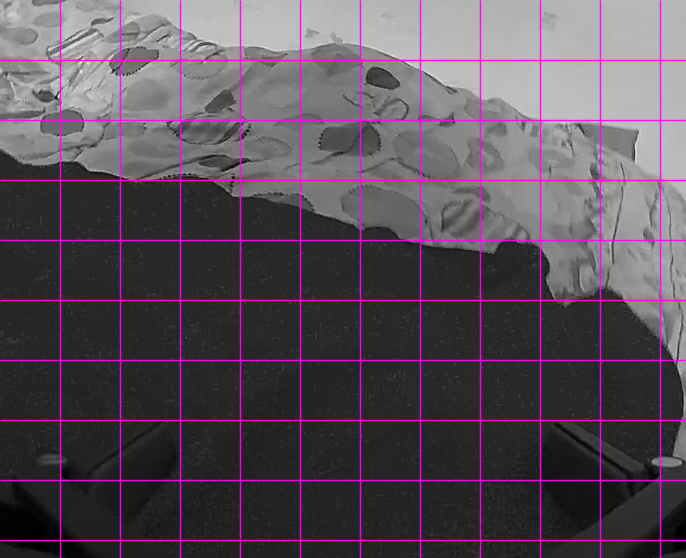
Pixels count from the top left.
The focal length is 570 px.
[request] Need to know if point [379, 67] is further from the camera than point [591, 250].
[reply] Yes
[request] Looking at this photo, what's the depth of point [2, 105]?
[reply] Looks like 52.8 centimetres.
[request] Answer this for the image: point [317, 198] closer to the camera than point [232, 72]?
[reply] Yes
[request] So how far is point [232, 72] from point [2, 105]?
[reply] About 26.8 centimetres, straight-line.
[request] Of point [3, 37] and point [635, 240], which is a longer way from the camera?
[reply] It's point [3, 37].
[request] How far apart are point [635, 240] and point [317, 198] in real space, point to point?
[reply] approx 28.6 centimetres
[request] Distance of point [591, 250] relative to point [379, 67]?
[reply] Just about 36.6 centimetres.
